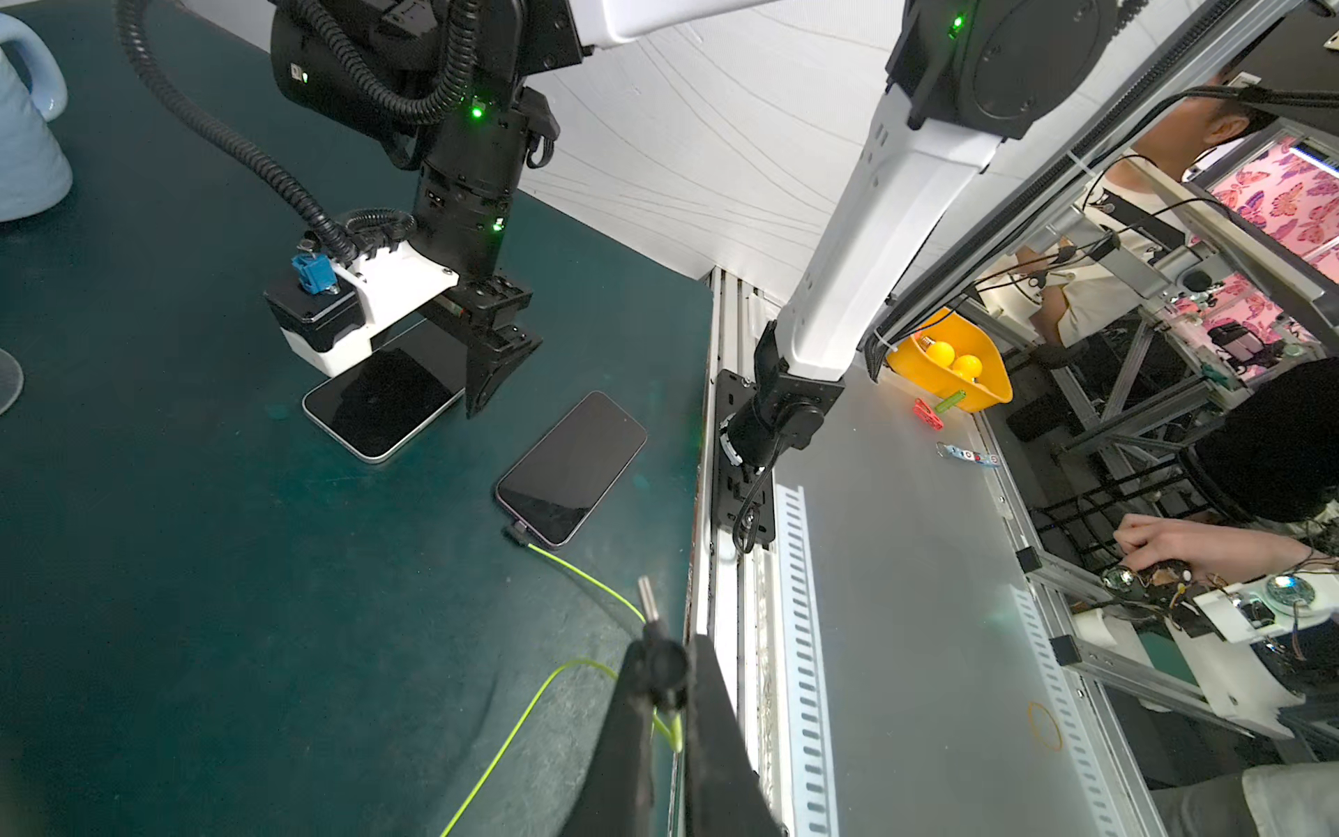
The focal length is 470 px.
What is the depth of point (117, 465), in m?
0.276
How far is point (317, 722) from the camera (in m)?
0.257
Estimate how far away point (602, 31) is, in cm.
23.1
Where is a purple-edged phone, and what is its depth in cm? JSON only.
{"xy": [551, 489], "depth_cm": 39.0}
